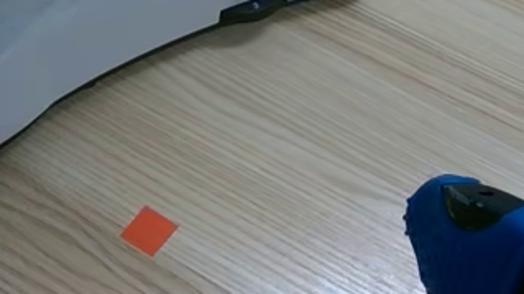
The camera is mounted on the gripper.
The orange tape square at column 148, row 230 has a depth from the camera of 0.30 m.
